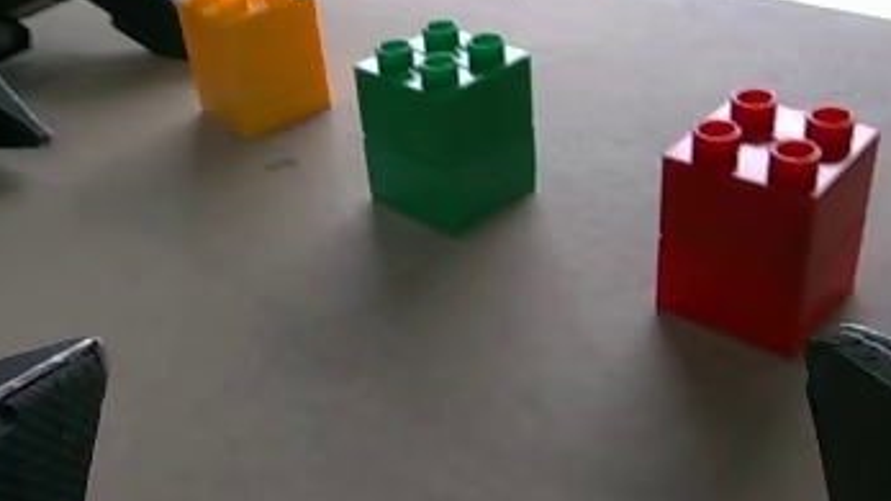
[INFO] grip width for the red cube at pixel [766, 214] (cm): 4.1
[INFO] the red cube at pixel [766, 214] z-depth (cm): 19.1
